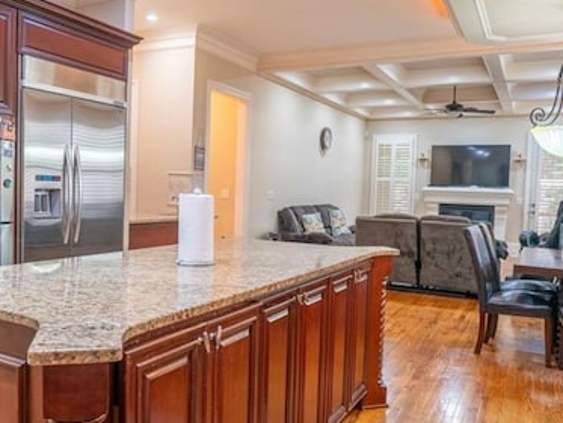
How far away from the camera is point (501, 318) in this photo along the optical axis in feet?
17.8

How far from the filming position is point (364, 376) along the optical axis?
3023 mm

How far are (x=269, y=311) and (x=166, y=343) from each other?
0.60m

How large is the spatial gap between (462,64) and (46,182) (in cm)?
607

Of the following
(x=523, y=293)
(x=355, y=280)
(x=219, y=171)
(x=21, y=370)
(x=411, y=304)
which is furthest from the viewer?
(x=219, y=171)

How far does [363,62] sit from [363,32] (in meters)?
0.64

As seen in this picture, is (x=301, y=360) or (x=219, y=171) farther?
(x=219, y=171)

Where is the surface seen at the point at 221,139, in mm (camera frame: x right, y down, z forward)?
(-916, -1076, 7805)

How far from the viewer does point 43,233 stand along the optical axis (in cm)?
356

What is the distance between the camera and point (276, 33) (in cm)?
593

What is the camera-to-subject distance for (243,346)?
1752 mm

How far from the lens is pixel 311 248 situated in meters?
2.97

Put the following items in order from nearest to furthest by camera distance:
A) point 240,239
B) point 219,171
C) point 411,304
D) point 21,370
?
1. point 21,370
2. point 240,239
3. point 411,304
4. point 219,171

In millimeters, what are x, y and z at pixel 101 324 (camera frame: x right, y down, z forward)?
(-435, 272, 1237)

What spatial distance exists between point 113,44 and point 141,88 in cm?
192

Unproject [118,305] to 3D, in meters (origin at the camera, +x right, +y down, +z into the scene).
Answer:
(-0.46, 0.26, 1.43)

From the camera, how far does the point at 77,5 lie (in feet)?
14.5

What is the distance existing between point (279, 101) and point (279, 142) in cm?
60

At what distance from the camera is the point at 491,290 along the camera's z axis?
4149 mm

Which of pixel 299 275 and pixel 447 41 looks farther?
pixel 447 41

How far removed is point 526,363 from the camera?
4.02 m

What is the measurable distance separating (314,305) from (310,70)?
16.6 feet

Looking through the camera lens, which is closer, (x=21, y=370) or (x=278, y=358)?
(x=21, y=370)
